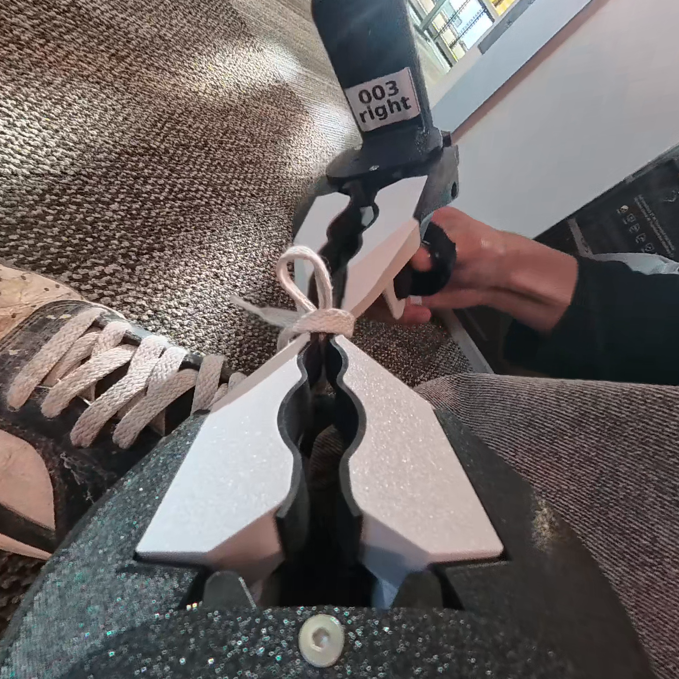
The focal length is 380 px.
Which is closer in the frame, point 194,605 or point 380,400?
point 194,605

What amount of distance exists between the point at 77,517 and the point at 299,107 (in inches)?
27.23

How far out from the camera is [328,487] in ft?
0.416

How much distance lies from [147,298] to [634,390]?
0.274 m

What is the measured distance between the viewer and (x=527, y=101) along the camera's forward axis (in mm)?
468

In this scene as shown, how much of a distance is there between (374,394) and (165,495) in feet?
0.183

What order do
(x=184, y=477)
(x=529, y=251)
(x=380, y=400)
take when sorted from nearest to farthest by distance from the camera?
(x=184, y=477)
(x=380, y=400)
(x=529, y=251)

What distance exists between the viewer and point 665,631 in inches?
3.14

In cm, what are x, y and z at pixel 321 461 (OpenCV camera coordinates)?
(-0.6, 4.5, 13.2)

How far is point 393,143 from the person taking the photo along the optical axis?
0.246 metres

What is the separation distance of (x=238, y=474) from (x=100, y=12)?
522 millimetres

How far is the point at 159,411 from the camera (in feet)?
0.450

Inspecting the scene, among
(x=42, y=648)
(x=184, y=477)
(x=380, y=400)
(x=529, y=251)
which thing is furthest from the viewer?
(x=529, y=251)

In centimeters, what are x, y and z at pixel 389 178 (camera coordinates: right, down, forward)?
(2.8, -8.9, 22.9)

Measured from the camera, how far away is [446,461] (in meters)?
0.080

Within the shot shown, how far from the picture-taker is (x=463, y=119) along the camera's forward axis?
0.495 m

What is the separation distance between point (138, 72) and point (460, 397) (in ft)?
1.471

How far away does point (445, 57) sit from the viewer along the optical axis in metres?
3.622

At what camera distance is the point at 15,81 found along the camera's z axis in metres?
0.284

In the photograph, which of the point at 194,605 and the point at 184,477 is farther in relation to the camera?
the point at 184,477

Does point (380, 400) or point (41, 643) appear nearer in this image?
point (41, 643)

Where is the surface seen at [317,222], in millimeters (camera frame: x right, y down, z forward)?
(-12, -62, 215)

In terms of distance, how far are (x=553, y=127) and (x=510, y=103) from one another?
56 millimetres
